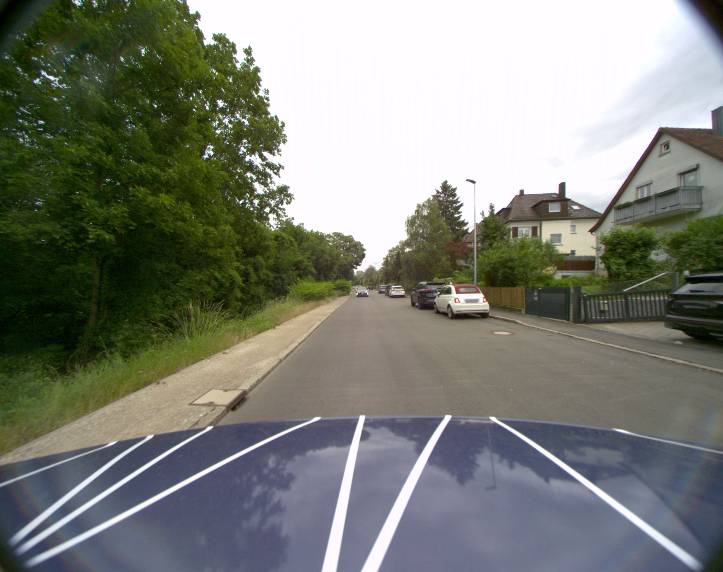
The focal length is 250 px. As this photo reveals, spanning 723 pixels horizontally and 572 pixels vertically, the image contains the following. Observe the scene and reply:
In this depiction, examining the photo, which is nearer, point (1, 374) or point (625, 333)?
point (1, 374)

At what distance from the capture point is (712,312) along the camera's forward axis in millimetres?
5120

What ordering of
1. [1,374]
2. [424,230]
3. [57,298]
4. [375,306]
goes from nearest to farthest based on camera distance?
[1,374]
[57,298]
[375,306]
[424,230]

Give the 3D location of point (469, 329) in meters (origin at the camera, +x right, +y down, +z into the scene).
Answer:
(3.78, 1.46, 9.02)

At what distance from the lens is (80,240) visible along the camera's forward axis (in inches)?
222

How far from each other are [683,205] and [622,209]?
2.99 metres

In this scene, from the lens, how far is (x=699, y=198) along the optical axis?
13.5m

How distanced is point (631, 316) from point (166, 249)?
1513cm

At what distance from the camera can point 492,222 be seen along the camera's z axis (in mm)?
18915

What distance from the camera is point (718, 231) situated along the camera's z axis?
33.8 feet

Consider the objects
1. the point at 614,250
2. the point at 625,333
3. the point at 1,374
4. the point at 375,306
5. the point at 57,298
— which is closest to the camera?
the point at 1,374

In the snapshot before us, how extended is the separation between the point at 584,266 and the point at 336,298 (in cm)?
2378

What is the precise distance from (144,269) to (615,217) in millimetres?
27057

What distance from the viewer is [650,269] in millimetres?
10438

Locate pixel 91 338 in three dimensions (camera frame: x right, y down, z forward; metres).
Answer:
(-8.23, 1.49, 7.68)

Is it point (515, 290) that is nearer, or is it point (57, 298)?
point (57, 298)

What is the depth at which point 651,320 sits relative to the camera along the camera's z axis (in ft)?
26.6

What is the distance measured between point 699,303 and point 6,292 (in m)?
15.6

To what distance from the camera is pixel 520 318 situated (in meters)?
10.8

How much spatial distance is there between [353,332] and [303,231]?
1139 inches

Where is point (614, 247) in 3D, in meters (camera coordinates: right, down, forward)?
(10.81, -1.77, 10.90)

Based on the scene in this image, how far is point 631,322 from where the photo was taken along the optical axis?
26.2ft

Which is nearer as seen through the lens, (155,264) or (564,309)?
(155,264)
